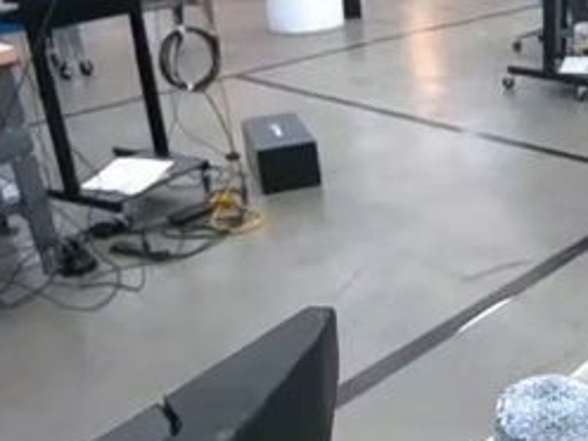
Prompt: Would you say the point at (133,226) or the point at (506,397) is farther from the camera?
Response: point at (133,226)

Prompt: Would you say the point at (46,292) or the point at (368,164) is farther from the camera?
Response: point at (368,164)

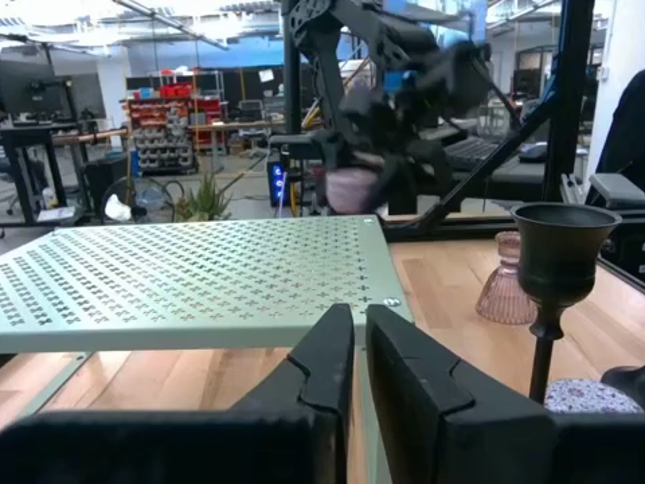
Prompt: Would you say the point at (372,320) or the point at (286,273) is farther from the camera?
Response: point at (286,273)

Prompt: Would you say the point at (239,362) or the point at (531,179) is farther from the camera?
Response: point at (531,179)

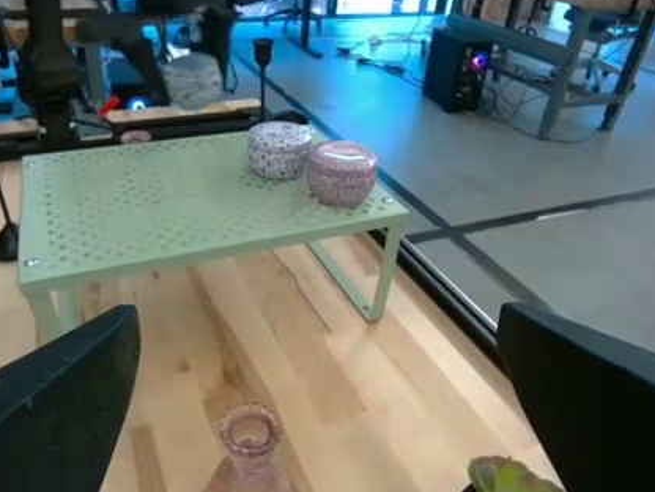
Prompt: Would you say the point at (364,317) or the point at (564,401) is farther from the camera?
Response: point at (364,317)

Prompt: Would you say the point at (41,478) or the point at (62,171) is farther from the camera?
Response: point at (62,171)

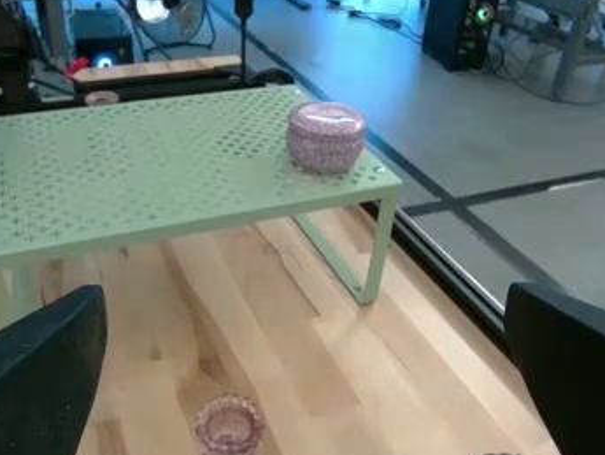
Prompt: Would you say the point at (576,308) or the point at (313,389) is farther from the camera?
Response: point at (313,389)

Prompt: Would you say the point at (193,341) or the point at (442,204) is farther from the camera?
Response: point at (442,204)

